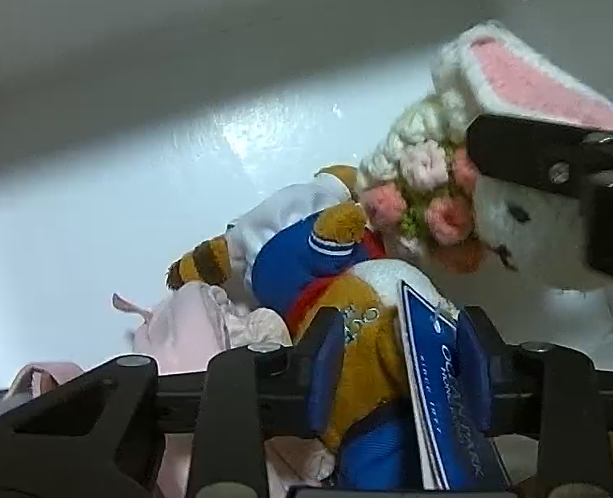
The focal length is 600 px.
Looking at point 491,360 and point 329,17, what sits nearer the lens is point 491,360.
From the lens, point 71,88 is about 23.8 centimetres away.
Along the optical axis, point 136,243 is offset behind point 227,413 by 16.1 centimetres.
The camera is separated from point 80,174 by 24.3 centimetres.
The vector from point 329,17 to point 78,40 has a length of 10.9 centimetres.
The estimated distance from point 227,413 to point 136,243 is 17.3 centimetres.
